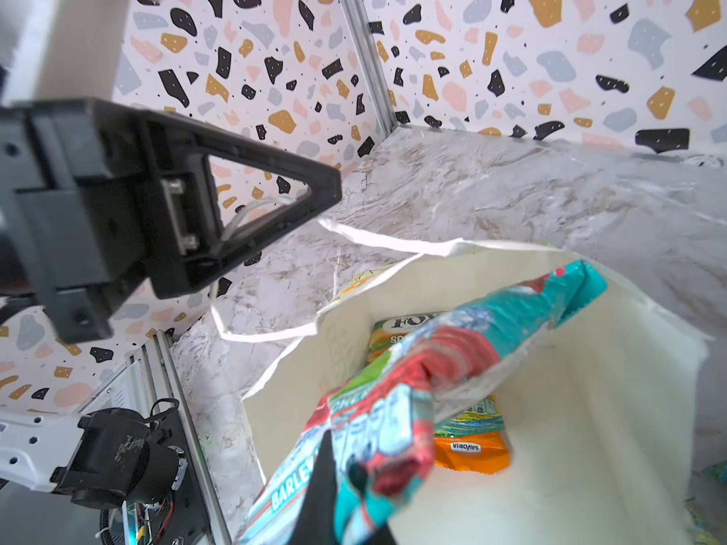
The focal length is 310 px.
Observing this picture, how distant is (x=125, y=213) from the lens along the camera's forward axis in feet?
0.318

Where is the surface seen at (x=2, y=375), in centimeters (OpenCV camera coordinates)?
(-63.1, 16.9, 48.5)

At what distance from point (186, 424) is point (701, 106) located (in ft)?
2.651

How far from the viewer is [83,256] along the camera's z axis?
84 millimetres

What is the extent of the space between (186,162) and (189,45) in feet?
1.838

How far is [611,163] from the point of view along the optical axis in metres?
0.469

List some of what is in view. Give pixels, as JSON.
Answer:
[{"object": "teal-and-red snack packet", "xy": [430, 368]}]

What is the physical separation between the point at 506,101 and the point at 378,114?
0.316 m

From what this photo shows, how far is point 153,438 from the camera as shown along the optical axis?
1.484ft

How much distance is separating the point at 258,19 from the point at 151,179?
61.8 cm

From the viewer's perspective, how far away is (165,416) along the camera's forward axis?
46.9 cm

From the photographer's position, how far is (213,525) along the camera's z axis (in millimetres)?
357

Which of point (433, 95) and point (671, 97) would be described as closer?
point (671, 97)

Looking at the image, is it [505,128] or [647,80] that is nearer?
[647,80]

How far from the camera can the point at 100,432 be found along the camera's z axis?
1.046ft

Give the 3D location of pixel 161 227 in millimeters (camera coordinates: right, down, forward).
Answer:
(-75, -16, 107)

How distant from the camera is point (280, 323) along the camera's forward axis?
520mm
